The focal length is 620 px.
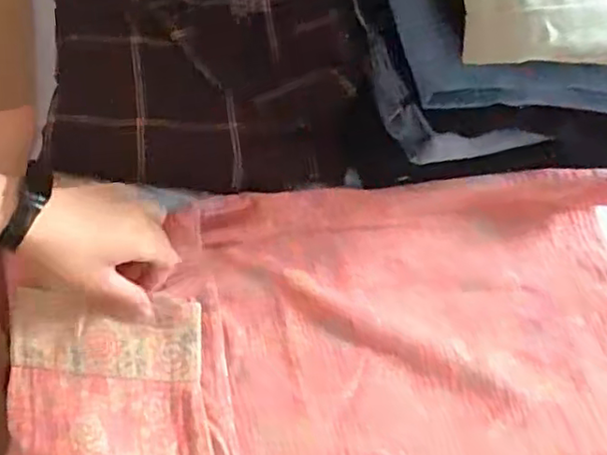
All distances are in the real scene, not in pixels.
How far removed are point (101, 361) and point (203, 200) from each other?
14.4 cm

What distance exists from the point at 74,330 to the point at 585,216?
44.1 cm

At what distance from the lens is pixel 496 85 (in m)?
0.45

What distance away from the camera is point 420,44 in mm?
445

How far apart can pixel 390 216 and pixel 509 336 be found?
123mm

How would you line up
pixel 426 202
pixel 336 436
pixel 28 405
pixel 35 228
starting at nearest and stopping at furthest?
pixel 35 228, pixel 28 405, pixel 336 436, pixel 426 202

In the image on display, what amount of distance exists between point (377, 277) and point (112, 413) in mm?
231

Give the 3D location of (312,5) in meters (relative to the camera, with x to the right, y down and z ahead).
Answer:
(0.008, -0.200, 0.549)

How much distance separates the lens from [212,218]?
492 millimetres

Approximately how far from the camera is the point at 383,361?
1.713ft

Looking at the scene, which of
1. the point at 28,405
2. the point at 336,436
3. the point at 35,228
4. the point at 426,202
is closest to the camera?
the point at 35,228

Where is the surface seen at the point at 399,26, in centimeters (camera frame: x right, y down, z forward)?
(6.7, -14.9, 46.6)

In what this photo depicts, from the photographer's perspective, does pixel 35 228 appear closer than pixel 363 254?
Yes

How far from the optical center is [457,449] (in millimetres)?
516

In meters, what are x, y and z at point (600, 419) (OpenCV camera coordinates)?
(0.202, 0.129, 0.561)

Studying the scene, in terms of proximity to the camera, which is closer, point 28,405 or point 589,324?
point 28,405

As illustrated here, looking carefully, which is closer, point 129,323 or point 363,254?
point 129,323

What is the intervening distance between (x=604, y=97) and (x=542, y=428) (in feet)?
0.79

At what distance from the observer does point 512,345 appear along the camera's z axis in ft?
1.84

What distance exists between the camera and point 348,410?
1.646 ft

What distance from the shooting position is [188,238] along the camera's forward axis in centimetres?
48.7

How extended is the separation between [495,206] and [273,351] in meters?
0.23

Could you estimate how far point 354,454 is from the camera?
1.617 feet
